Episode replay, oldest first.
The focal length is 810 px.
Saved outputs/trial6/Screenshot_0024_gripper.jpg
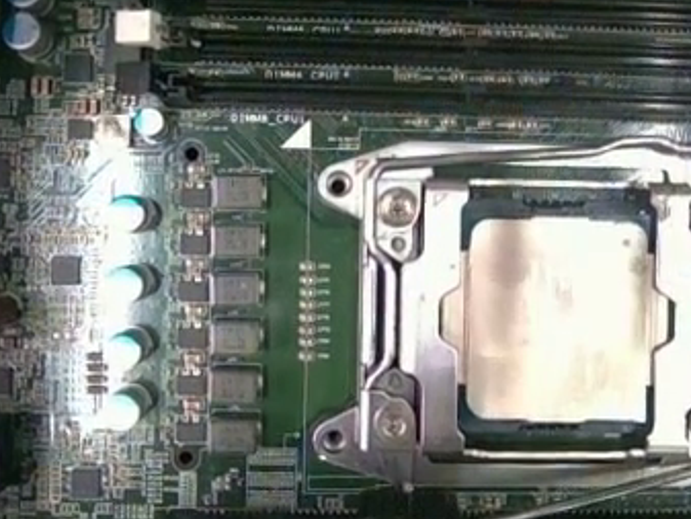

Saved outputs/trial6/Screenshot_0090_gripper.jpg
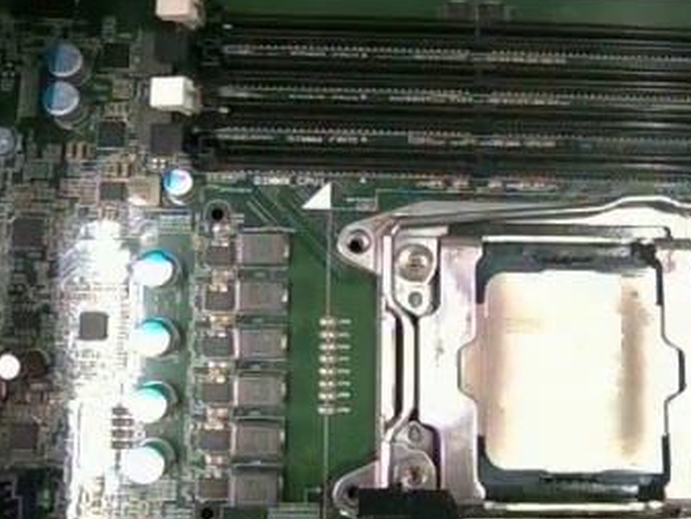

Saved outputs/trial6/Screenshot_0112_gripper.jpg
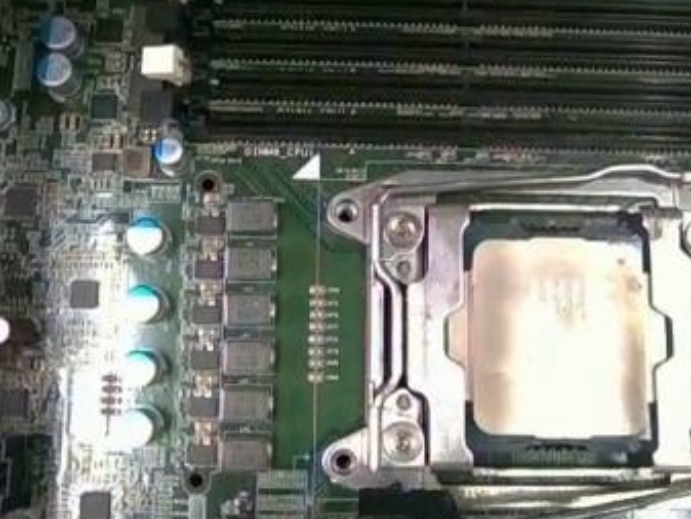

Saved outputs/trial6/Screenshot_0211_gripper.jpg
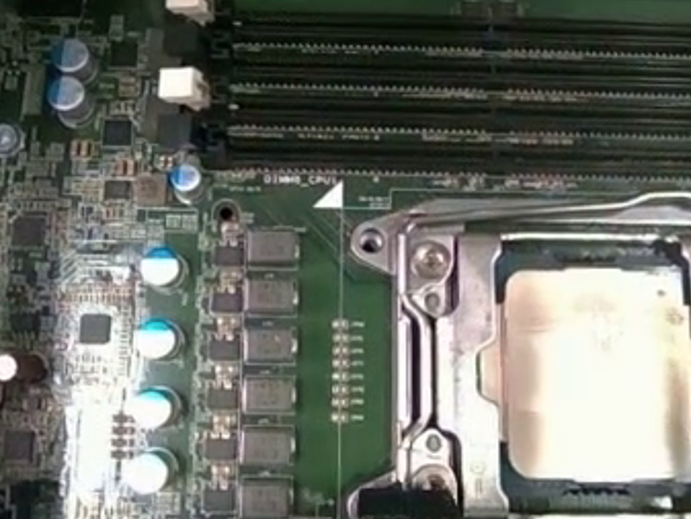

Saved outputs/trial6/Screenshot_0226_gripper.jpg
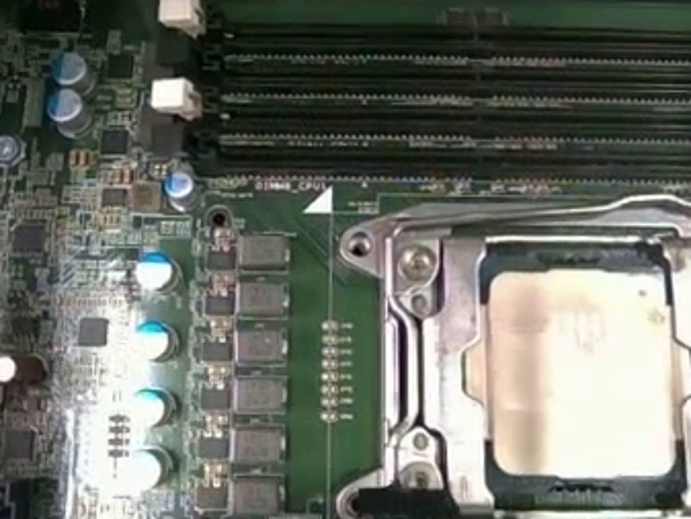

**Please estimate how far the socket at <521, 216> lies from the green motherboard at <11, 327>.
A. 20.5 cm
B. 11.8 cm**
B. 11.8 cm

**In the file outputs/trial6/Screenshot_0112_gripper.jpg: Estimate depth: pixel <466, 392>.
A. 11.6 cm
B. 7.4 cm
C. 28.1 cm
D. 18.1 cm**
D. 18.1 cm

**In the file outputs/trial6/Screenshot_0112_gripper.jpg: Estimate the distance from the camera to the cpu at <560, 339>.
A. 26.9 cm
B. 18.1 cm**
B. 18.1 cm

